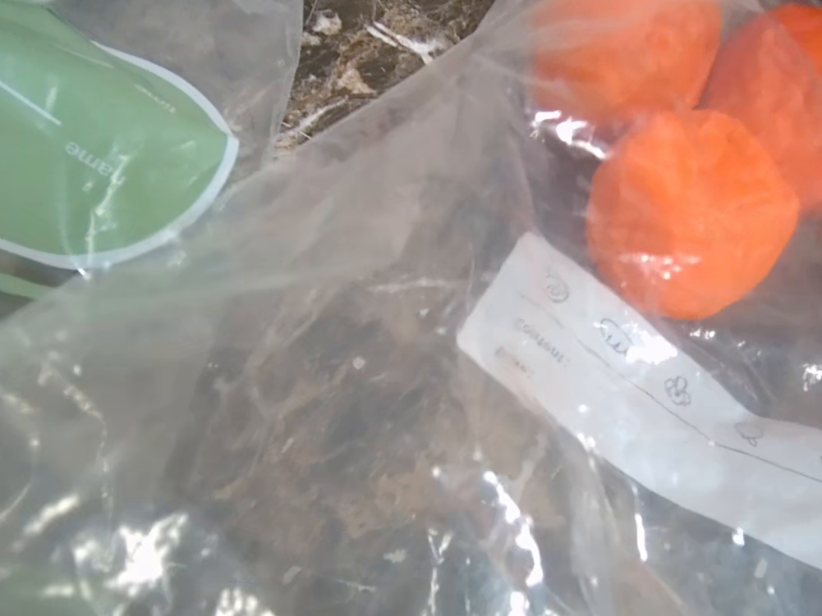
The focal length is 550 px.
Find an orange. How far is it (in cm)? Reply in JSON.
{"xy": [693, 212], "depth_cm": 18.2}
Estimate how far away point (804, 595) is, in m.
0.176
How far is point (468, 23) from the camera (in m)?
0.269
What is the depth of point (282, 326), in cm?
17.3
